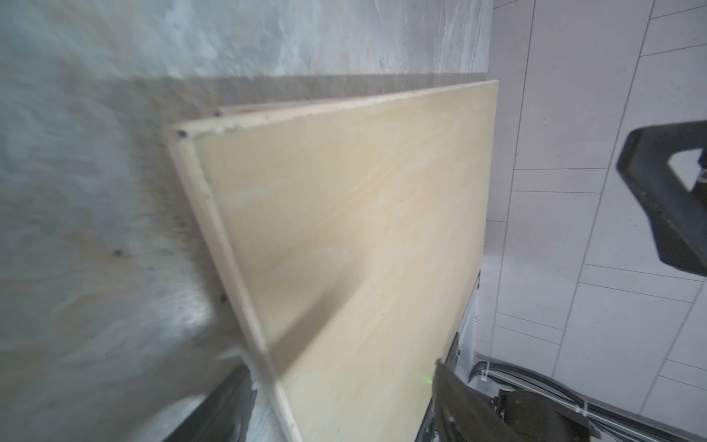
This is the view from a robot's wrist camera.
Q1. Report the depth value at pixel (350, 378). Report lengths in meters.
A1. I'd say 0.137 meters.

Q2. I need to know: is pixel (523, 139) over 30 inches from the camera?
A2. No.

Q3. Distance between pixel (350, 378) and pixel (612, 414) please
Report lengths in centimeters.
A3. That's roughly 71.0 centimeters.

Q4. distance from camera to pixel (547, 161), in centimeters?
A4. 40.3 centimeters.

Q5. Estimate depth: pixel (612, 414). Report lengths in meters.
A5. 0.502 meters.

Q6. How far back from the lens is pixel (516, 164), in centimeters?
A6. 42.8 centimeters from the camera.

